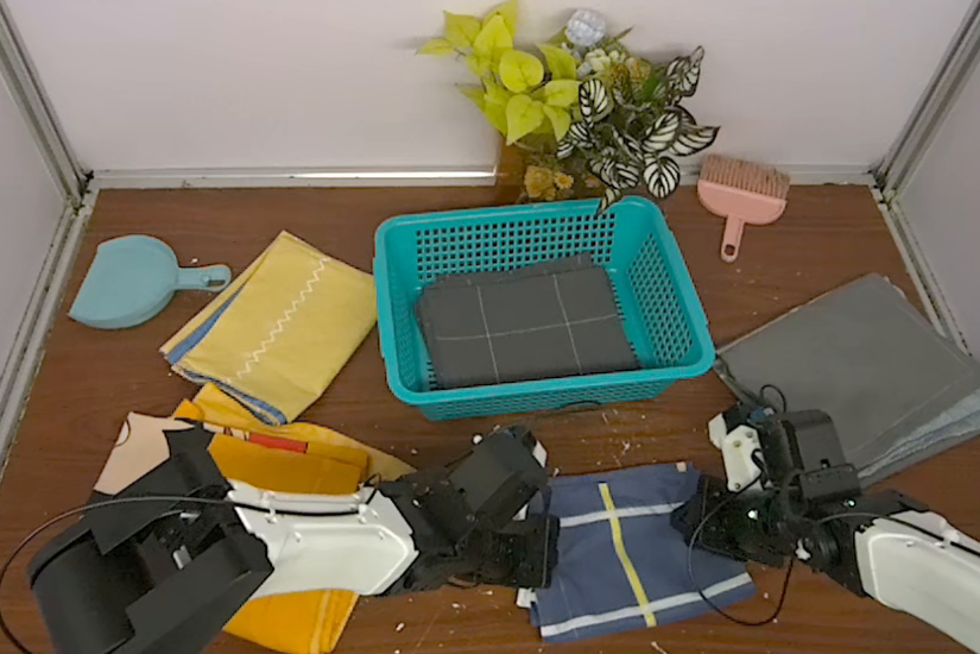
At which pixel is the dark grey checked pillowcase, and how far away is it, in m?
(556, 316), 1.067 m
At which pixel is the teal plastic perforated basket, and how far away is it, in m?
(585, 301), 1.075 m
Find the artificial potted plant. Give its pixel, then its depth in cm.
(561, 142), 93.2 cm
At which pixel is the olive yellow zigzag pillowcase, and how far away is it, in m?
(270, 338), 1.050 m
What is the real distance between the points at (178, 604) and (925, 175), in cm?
115.5
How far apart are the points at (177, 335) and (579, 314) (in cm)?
49.1
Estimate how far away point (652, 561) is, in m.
0.892
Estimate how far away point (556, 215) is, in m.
1.063
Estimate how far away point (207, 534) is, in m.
0.515
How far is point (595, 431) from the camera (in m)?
0.982
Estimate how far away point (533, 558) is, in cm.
77.8
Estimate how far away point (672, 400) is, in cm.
99.7
